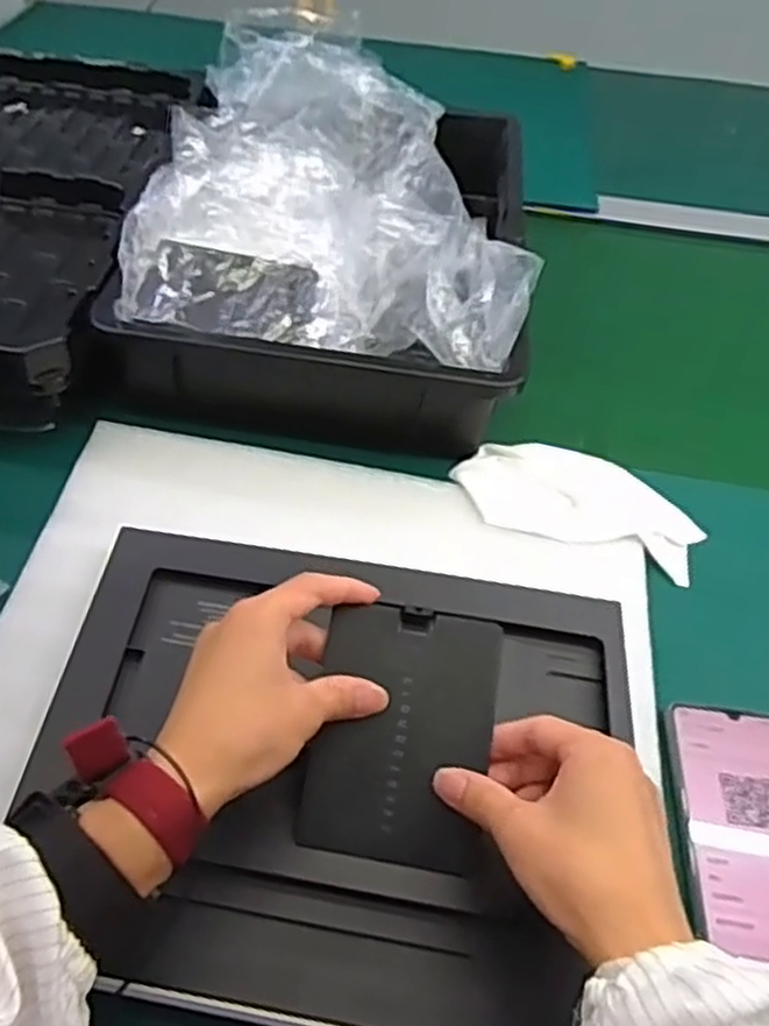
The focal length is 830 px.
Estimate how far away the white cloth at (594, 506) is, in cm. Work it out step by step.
Opposite edges: (460, 462), (703, 542)
True size ≈ 17.2 cm
Size in the image = √((703 − 460)² + (542 − 462)²) = 256 px
Distance = focal length × true size / size in the image = 830 × 17.2 / 256 = 55.8 cm
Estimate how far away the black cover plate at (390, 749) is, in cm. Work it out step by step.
Opposite edges: (421, 608), (378, 861)
True size ≈ 12.2 cm
Size in the image = √((421 − 378)² + (861 − 608)²) = 257 px
Distance = focal length × true size / size in the image = 830 × 12.2 / 257 = 39.4 cm
